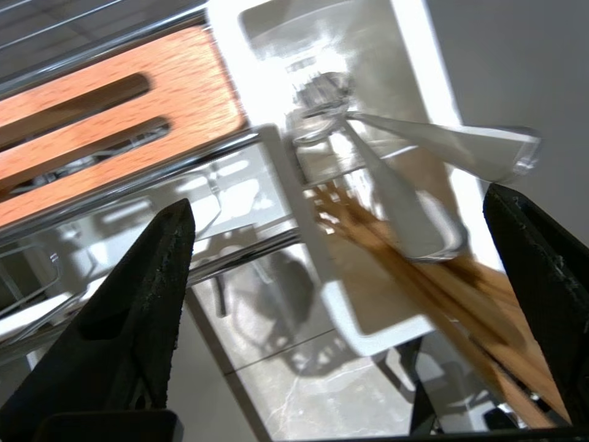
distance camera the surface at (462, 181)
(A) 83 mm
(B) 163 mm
(B) 163 mm

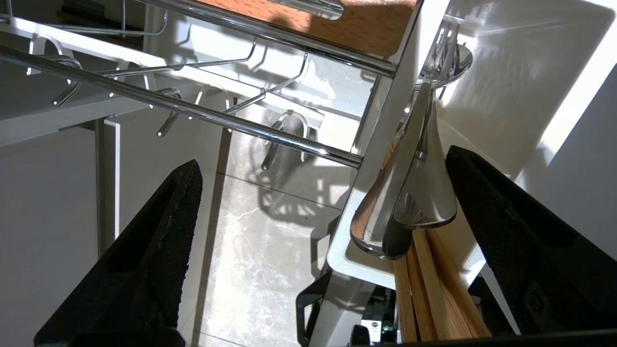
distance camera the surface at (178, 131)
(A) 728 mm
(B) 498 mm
(B) 498 mm

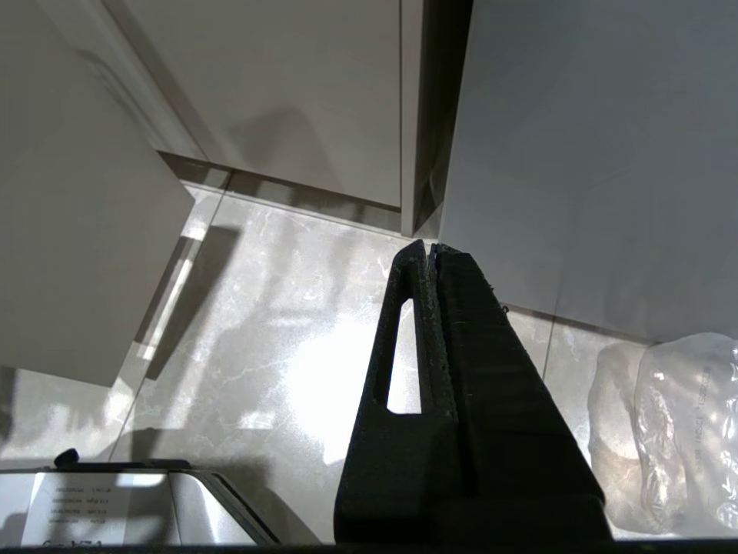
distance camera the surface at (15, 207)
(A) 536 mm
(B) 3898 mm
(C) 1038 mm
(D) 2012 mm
(A) 536 mm

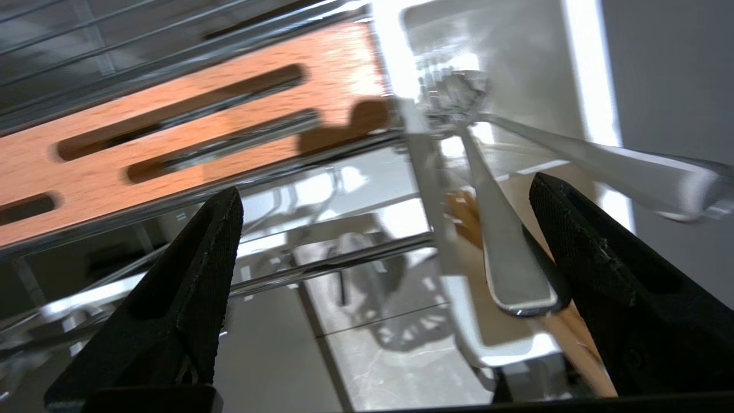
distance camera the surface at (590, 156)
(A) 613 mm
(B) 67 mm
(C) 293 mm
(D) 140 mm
(D) 140 mm

